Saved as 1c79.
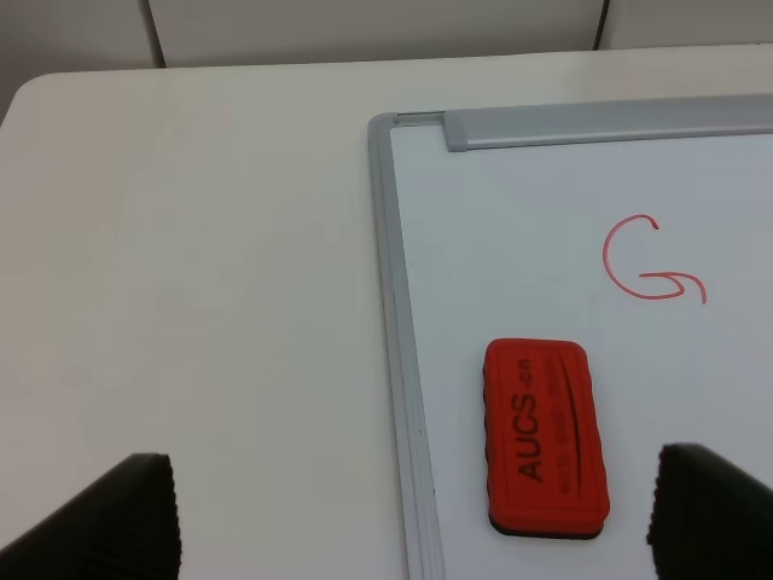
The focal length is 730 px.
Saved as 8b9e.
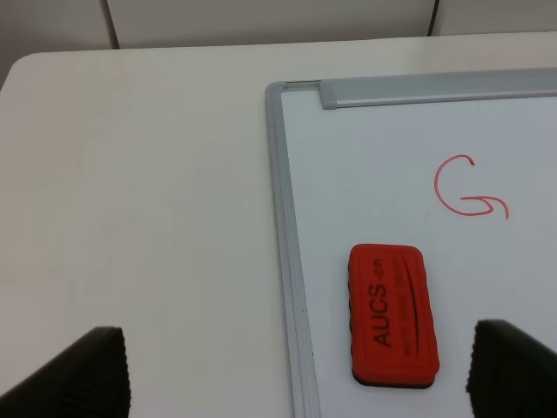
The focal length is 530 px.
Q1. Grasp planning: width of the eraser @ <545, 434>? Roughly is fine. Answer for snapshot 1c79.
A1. 2 inches

